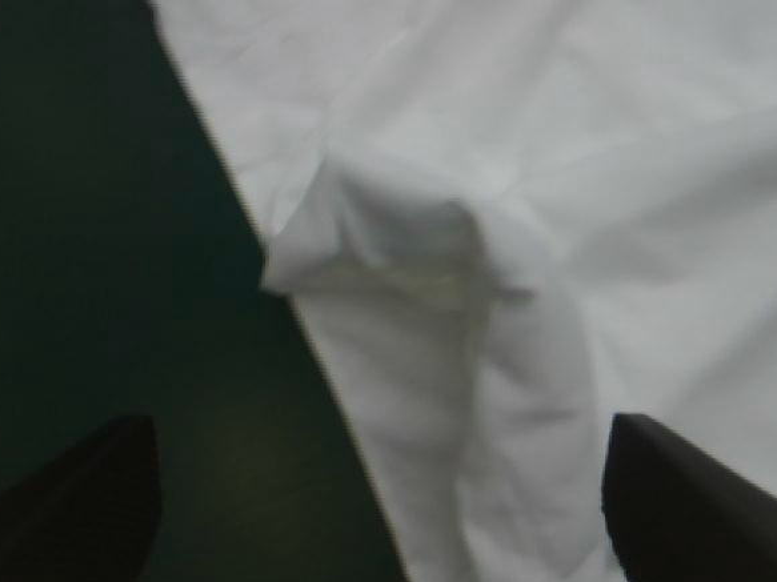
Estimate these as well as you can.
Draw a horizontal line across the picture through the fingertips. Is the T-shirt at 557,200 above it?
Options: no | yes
yes
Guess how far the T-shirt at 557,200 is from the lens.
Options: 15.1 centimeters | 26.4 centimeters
26.4 centimeters
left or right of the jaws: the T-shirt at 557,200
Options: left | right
right
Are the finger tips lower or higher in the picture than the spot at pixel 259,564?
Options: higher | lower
higher
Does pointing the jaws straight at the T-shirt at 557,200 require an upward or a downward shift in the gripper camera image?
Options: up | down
up
